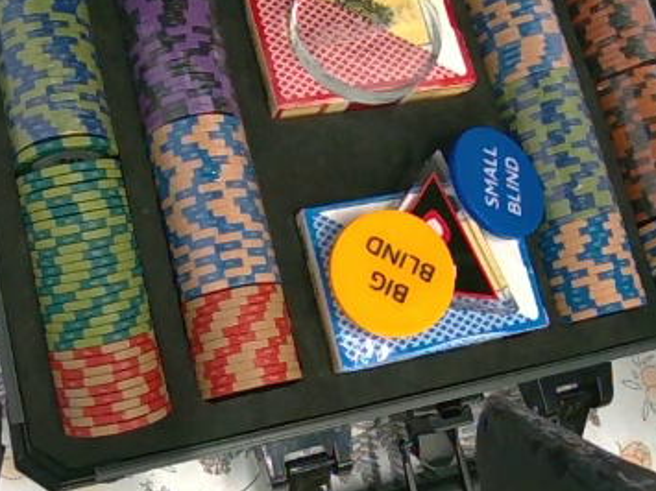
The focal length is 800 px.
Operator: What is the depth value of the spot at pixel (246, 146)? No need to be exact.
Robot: 31cm
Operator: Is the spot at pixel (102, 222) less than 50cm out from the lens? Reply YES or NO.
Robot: YES
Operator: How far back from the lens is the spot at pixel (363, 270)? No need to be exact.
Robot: 30cm
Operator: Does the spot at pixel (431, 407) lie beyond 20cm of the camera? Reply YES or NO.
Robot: YES
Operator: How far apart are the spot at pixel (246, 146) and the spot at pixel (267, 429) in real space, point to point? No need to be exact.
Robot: 11cm
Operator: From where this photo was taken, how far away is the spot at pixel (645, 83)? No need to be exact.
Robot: 37cm
